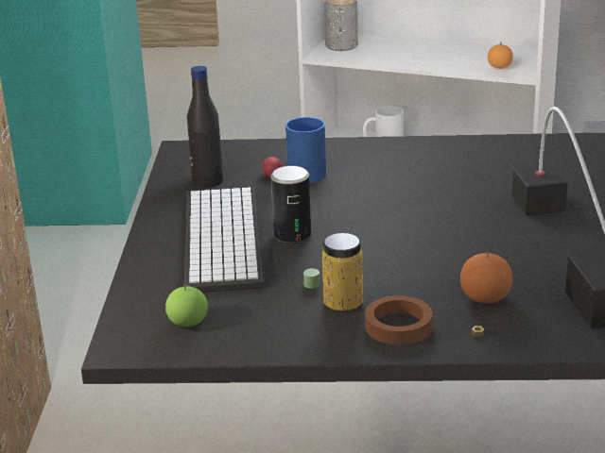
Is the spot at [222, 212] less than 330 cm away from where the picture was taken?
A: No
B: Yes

B

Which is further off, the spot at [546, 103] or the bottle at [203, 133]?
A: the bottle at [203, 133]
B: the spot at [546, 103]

B

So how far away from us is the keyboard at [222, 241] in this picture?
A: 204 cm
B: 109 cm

A

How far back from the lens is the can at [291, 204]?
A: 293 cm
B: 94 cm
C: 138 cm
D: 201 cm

D

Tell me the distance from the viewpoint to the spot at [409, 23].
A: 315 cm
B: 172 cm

A

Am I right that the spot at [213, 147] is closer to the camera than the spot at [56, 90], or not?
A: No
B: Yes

B

